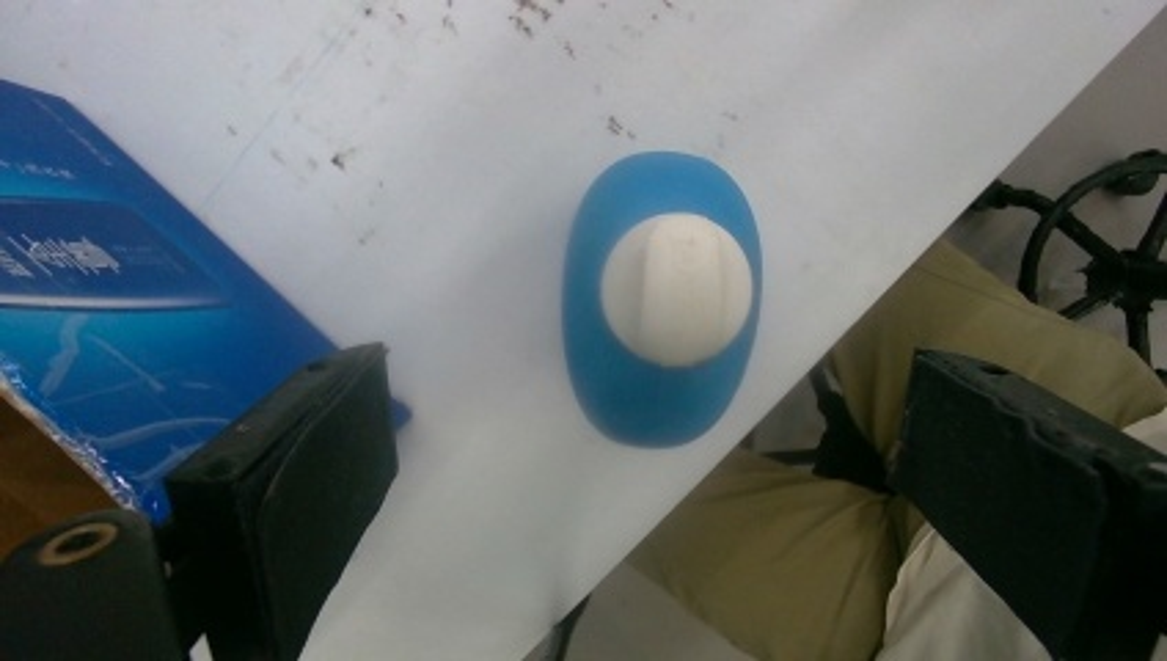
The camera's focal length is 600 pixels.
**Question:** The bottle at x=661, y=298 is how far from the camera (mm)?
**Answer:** 123 millimetres

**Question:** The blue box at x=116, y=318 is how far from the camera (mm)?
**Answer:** 206 millimetres

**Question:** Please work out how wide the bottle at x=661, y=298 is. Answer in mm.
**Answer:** 46 millimetres

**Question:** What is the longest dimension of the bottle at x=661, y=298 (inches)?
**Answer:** 3.1 inches

